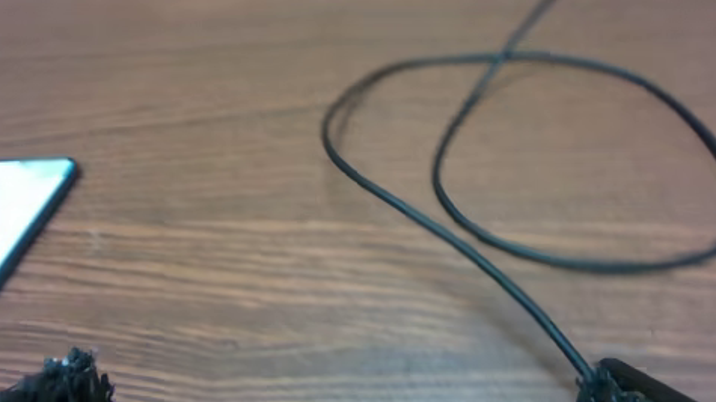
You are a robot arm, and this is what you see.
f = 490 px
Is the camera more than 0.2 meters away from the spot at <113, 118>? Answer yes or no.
Yes.
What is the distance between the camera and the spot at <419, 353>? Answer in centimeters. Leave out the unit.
20.8
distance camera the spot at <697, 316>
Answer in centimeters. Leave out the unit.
20.6
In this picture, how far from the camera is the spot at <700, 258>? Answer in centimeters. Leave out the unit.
22.6
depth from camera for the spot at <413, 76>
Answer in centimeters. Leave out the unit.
36.5
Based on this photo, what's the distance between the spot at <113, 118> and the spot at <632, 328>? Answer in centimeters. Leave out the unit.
36.0
